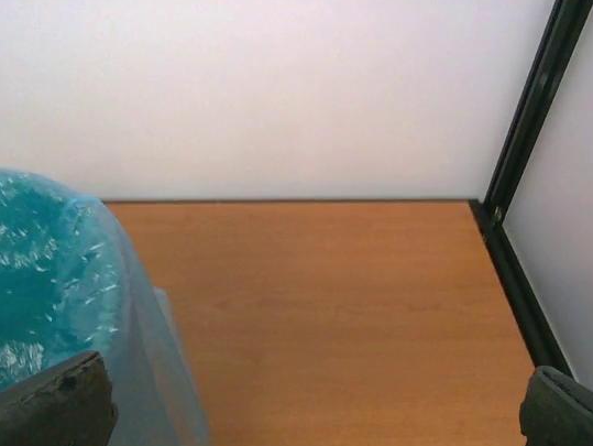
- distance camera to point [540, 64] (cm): 50.8
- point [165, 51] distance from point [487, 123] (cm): 43.5
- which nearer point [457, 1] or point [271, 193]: point [457, 1]
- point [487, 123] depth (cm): 58.8
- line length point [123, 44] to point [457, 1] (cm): 39.6
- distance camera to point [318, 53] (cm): 53.0
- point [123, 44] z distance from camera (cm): 52.8
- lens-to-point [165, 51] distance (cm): 53.3
